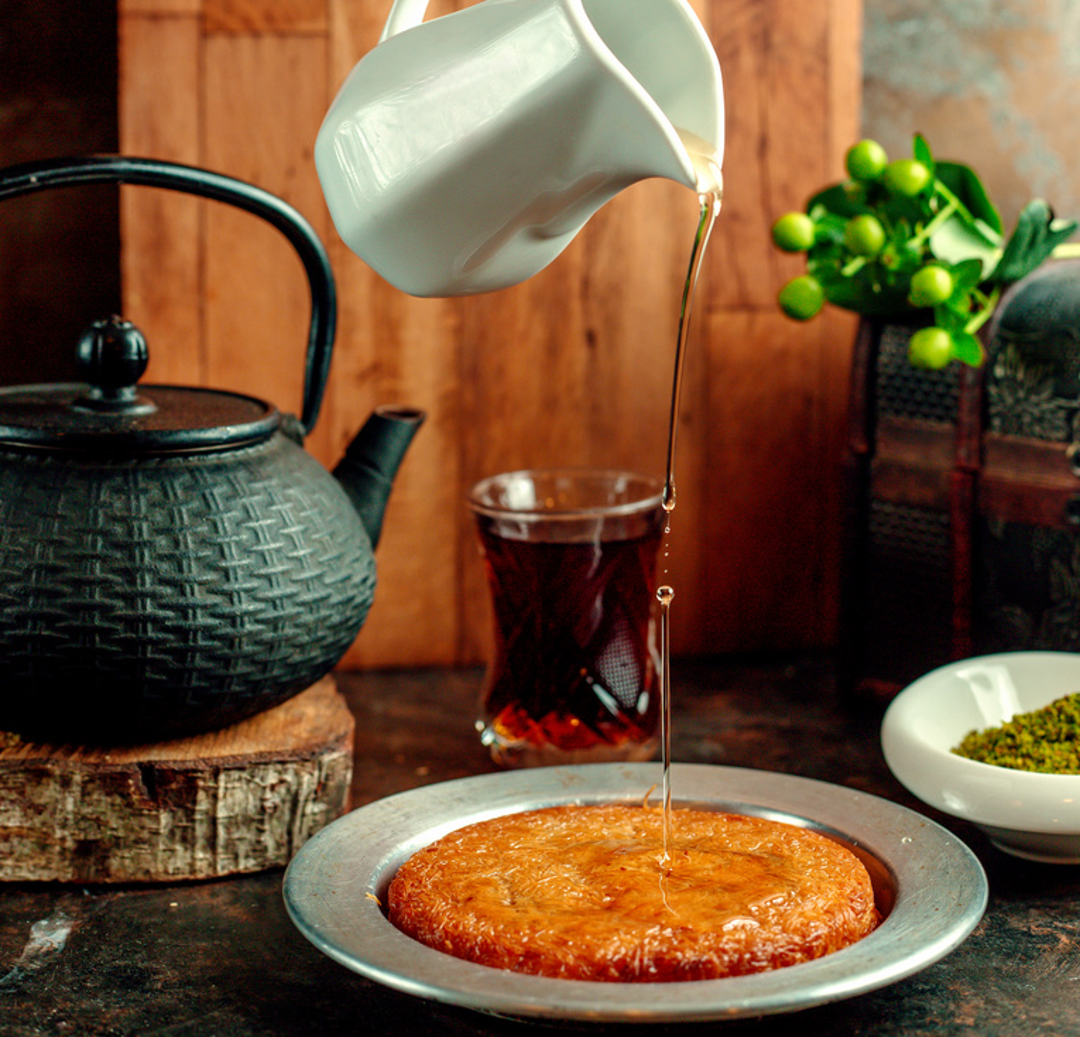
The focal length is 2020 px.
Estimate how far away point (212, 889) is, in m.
0.631
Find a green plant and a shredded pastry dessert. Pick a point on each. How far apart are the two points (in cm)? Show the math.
Green plant: at (914, 249), depth ≈ 71.7 cm
Shredded pastry dessert: at (633, 897), depth ≈ 54.9 cm
Offset across the image ≈ 22.6 cm
Depth offset = 71.7 − 54.9 = 16.8 cm
Distance = √(offset across the image² + depth offset²) = √(22.6² + 16.8²) = 28.2 cm
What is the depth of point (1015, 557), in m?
0.720
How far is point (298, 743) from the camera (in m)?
0.643
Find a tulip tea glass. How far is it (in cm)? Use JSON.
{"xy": [571, 613], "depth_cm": 70.2}
